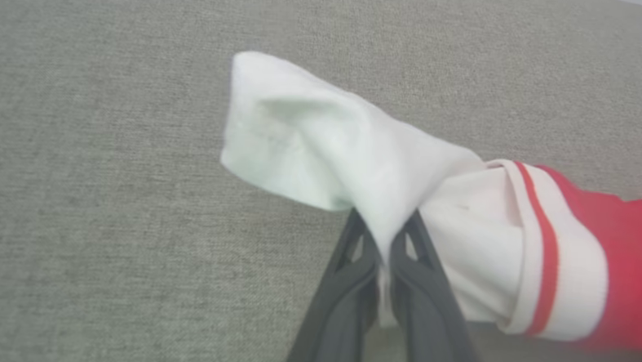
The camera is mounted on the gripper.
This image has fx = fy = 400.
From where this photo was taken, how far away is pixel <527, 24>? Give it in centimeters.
28.7 centimeters
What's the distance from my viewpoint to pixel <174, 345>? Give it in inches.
5.5 inches
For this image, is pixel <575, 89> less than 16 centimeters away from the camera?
no
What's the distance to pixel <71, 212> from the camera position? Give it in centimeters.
16.4 centimeters
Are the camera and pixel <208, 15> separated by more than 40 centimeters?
no
